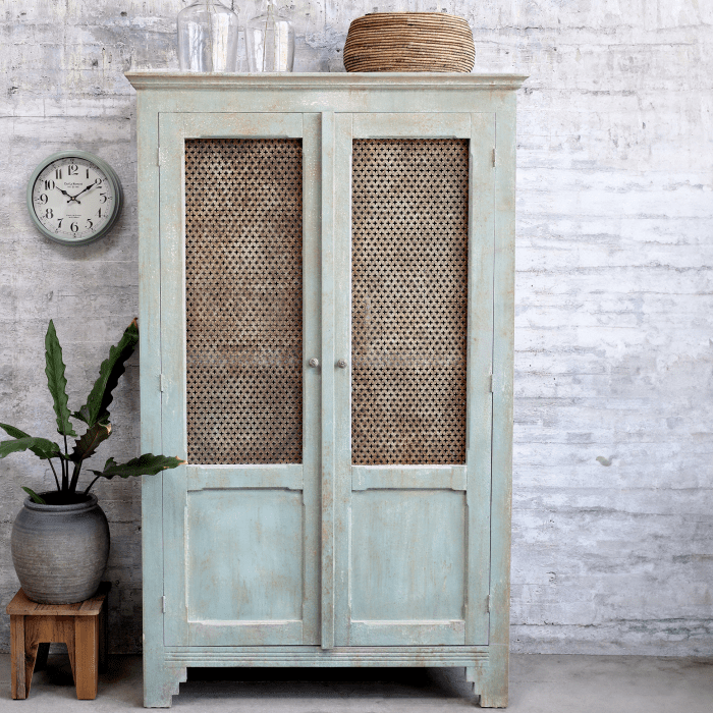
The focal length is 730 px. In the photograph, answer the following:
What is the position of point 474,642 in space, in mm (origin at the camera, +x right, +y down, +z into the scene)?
(432, 1050, 2691)

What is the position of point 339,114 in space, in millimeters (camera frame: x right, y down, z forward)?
(-59, -847, 2564)

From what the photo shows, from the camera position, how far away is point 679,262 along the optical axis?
321 cm

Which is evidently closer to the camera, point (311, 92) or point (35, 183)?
point (311, 92)

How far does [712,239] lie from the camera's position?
3215mm

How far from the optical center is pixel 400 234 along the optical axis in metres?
2.63

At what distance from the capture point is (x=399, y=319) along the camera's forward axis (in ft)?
8.69

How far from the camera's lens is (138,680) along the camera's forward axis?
9.64 feet

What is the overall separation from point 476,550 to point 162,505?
45.4 inches

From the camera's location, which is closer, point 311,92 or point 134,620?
point 311,92

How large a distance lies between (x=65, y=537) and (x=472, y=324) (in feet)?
5.53

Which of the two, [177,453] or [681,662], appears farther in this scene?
[681,662]

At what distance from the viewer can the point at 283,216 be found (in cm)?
262

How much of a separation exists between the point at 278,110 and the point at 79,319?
1.31 m

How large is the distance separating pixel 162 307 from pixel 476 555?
145 centimetres

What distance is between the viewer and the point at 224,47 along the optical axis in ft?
9.00

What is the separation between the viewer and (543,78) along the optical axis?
3166 millimetres

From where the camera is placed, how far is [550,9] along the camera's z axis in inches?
124

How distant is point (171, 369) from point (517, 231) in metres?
1.60

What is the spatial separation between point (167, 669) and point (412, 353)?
147 centimetres

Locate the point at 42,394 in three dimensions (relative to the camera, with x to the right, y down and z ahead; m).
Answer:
(-1.37, 0.17, 3.18)
